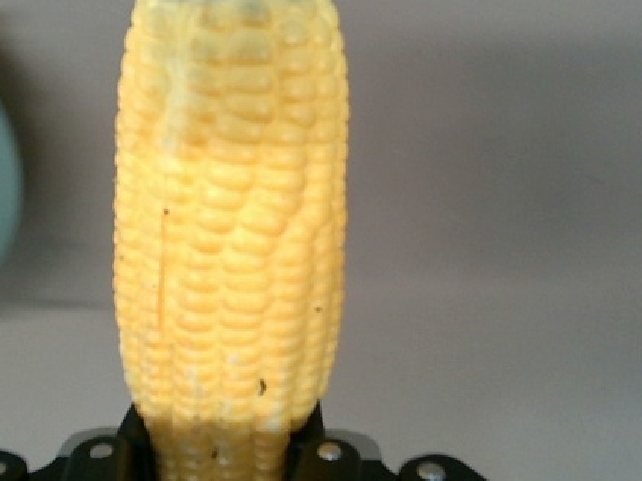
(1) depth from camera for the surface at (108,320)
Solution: 48.2 cm
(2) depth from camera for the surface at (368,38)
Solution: 38.0 cm
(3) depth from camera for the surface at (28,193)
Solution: 42.8 cm
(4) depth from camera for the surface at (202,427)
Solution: 11.9 cm
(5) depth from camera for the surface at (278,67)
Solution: 9.3 cm
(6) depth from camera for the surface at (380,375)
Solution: 50.9 cm
